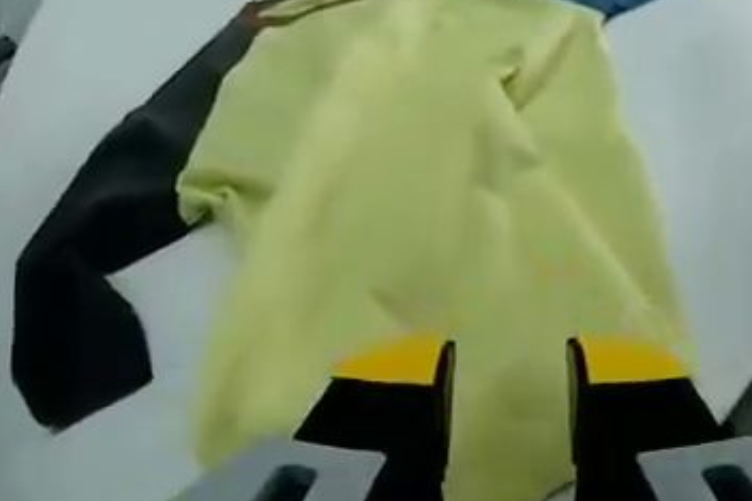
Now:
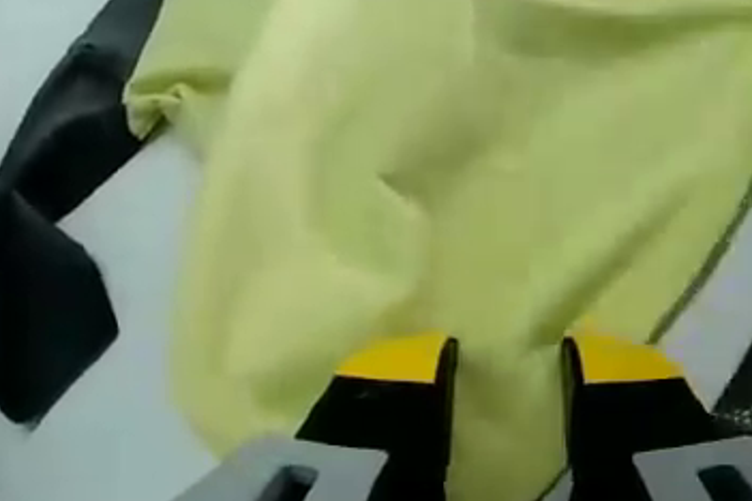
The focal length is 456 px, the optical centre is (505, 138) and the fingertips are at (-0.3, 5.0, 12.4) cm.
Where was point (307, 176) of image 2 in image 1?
[323, 293]
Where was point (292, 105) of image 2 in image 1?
[317, 230]
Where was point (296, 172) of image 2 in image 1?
[315, 288]
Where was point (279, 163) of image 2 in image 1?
[302, 279]
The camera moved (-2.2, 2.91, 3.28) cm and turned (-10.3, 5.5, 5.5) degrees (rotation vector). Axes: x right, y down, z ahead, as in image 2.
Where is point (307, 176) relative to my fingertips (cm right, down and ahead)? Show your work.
In image 1: (323, 293)
Lens distortion: too large to triangulate
Depth by eye ≈ 14.0 cm
Right of the camera ≈ -6.5 cm
Down from the camera ≈ 1.3 cm
Offset = (right, down, depth) − fingertips = (-6.5, 1.3, 14.0) − (-0.3, 5.0, 12.4) = (-6.2, -3.7, 1.6) cm
Between the fingers? no
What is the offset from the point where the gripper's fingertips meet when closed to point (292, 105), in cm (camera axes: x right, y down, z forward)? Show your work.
In image 1: (317, 230)
Lens distortion: too large to triangulate
Depth by eye ≈ 15.4 cm
Right of the camera ≈ -7.8 cm
Down from the camera ≈ -1.2 cm
Offset = (right, down, depth) − fingertips = (-7.8, -1.2, 15.4) − (-0.3, 5.0, 12.4) = (-7.5, -6.2, 3.0) cm
Between the fingers? no
